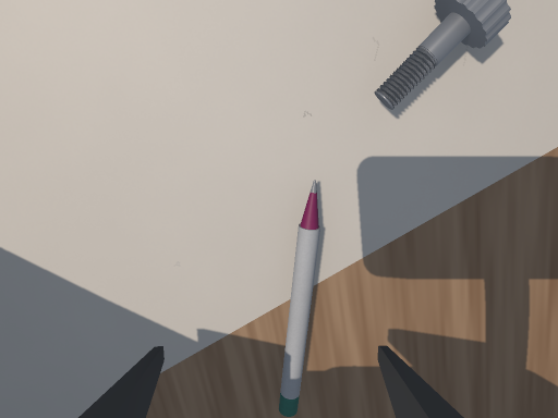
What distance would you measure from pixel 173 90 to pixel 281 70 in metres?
0.035

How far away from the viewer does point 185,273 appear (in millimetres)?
140

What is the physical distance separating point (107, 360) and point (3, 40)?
0.119m

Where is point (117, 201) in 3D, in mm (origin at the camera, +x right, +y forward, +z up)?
(-56, 132, 2)

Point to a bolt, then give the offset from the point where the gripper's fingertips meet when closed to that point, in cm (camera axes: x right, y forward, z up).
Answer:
[456, 26], offset (5.1, -2.4, 9.8)

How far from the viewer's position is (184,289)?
142 mm

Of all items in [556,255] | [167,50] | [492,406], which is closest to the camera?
[167,50]

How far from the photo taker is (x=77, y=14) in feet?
0.375

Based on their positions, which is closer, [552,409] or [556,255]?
[556,255]

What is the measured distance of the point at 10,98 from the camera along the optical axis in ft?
0.398

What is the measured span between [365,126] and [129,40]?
7.9 centimetres

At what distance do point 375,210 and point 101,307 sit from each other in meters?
0.108

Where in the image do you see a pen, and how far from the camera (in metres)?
[300, 305], 0.136 metres

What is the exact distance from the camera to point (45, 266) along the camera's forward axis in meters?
0.139

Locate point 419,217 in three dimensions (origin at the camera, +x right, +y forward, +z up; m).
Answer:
(0.049, 0.134, -0.003)

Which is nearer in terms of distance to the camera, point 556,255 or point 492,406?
point 556,255

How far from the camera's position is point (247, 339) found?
14.9 cm

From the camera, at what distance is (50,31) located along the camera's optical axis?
0.379 ft

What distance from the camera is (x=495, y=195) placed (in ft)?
0.433
